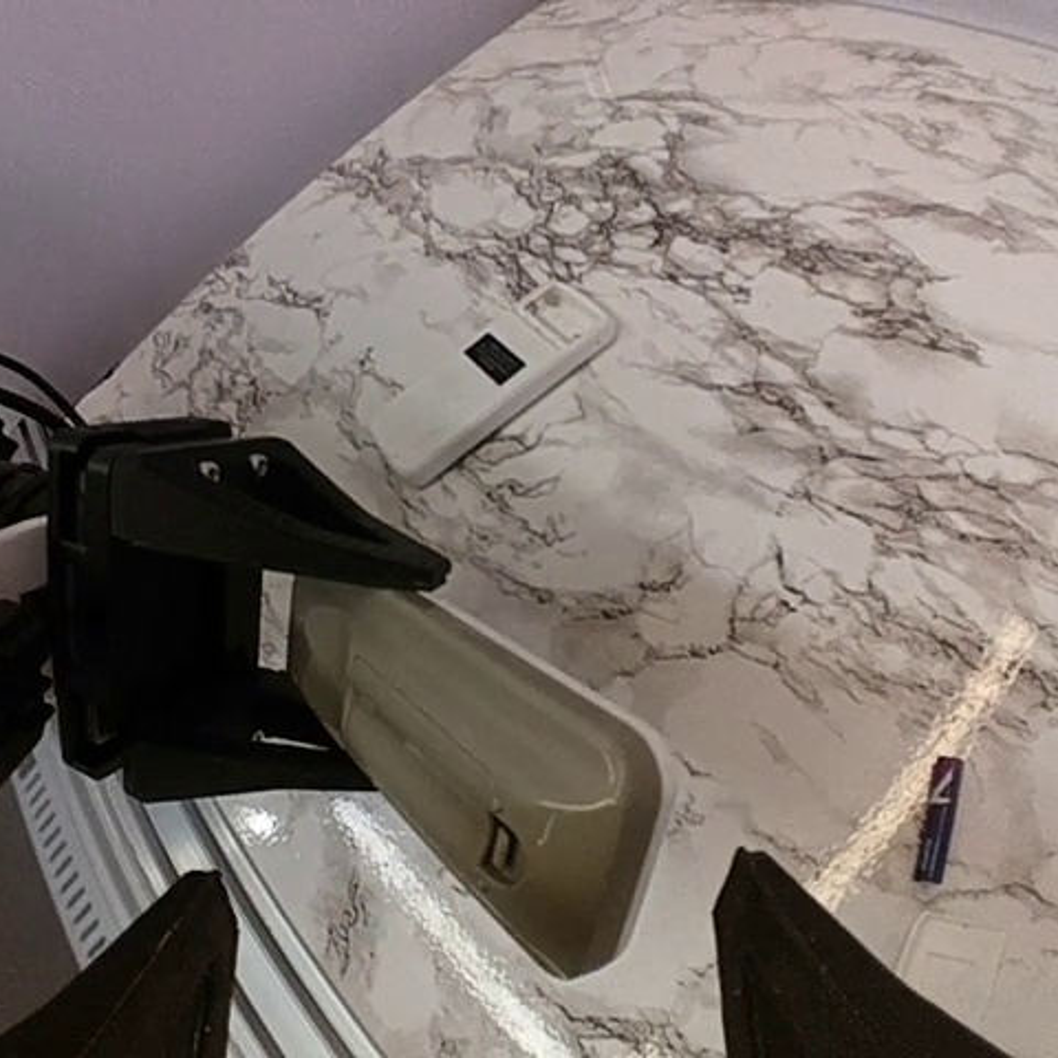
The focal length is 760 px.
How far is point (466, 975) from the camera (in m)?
0.250
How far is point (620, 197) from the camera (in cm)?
43.4
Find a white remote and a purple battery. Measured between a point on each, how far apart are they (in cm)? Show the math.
White remote: at (532, 347), depth ≈ 37.2 cm
Purple battery: at (948, 770), depth ≈ 20.9 cm
Difference in the image plane ≈ 21.2 cm
Depth difference = 37.2 - 20.9 = 16.3 cm
Total distance = √(difference in the image plane² + depth difference²) = √(21.2² + 16.3²) = 26.7 cm
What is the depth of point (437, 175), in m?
0.534
